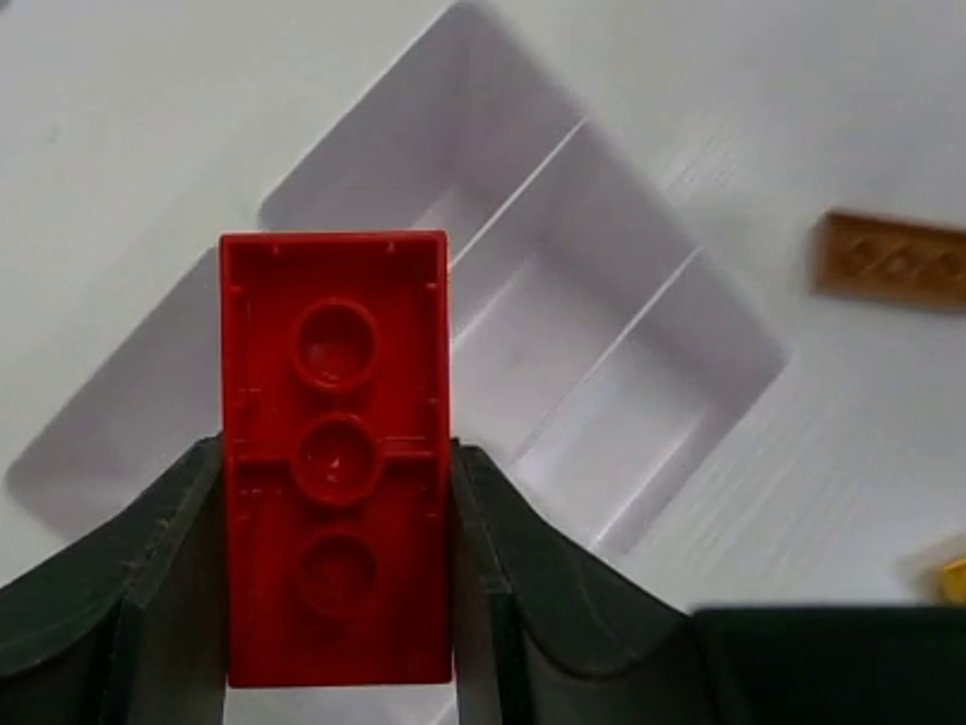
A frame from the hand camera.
Hey, the gripper's getting a bit close to the brown plastic brick at <871, 258> — which way should it scoot sideways to back off?
Options: left | right
Answer:
left
to bring the brown plastic brick at <871, 258> to the narrow red lego at <337, 428>, closer to camera or farther from camera?
Options: farther | closer
Answer:
closer
Horizontally in the image, is the narrow red lego at <337, 428> on the left or the right of the brown plastic brick at <871, 258>?
Options: right | left
Answer:
left
